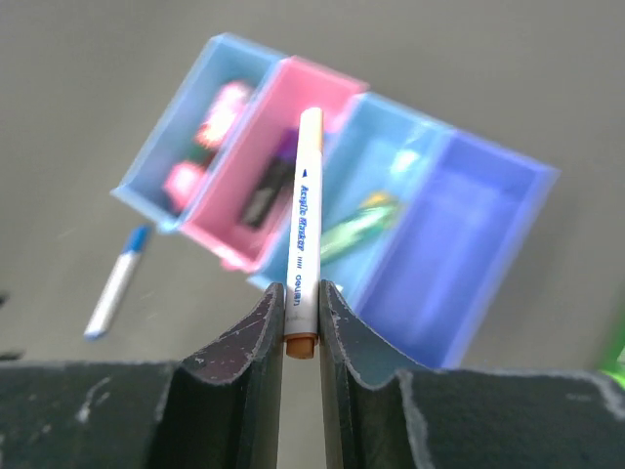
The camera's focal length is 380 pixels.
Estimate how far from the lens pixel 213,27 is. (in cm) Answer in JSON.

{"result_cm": 43.2}

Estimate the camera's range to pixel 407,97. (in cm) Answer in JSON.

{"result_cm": 36.6}

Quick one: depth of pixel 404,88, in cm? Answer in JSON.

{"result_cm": 36.8}

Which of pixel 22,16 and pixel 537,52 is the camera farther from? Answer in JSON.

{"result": "pixel 22,16"}

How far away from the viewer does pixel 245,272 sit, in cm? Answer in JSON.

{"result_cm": 36.8}

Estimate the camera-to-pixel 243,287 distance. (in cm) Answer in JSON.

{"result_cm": 36.5}

